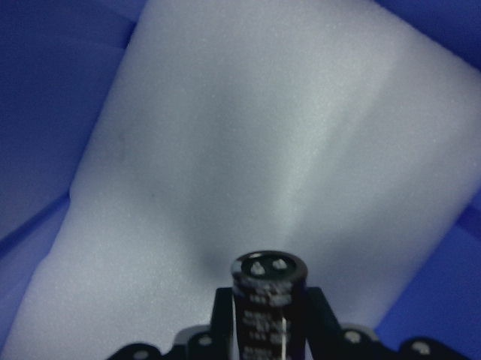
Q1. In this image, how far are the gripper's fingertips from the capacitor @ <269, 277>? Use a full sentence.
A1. The capacitor @ <269, 277> is located 3.2 cm from the end effector's fingertips.

